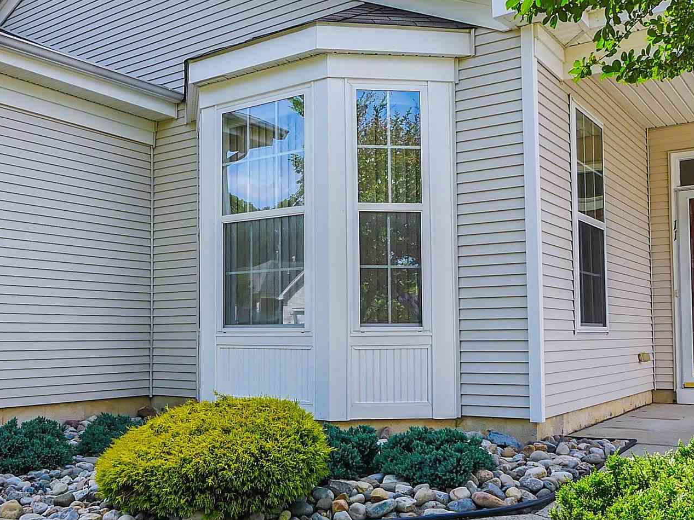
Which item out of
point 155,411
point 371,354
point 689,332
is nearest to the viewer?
point 371,354

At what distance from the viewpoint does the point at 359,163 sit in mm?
6417

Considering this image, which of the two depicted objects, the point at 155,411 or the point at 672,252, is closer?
the point at 155,411

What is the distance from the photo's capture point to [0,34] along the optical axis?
21.3 feet

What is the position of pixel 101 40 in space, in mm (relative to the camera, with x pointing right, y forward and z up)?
(-3140, 9061, 2746)

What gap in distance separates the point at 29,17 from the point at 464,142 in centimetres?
675

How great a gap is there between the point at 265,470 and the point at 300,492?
0.92 ft

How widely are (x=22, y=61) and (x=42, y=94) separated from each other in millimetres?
467

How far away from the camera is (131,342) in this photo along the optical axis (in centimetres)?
773

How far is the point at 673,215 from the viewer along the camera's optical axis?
933 cm

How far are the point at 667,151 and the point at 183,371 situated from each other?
21.2 feet

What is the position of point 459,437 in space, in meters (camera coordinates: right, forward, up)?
(0.78, 5.21, -1.29)

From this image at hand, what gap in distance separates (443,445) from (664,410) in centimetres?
447

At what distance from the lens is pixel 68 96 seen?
728 centimetres

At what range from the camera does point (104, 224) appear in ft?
24.9

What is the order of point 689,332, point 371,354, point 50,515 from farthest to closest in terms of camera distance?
point 689,332, point 371,354, point 50,515

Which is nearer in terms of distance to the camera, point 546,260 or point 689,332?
point 546,260

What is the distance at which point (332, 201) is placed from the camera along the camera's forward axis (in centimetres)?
627

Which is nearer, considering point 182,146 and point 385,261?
point 385,261

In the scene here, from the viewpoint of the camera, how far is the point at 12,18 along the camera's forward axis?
10081 mm

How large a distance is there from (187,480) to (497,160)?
3.95m

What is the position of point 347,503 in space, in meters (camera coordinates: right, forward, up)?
(-0.01, 4.34, -1.50)

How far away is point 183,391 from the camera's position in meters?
7.57
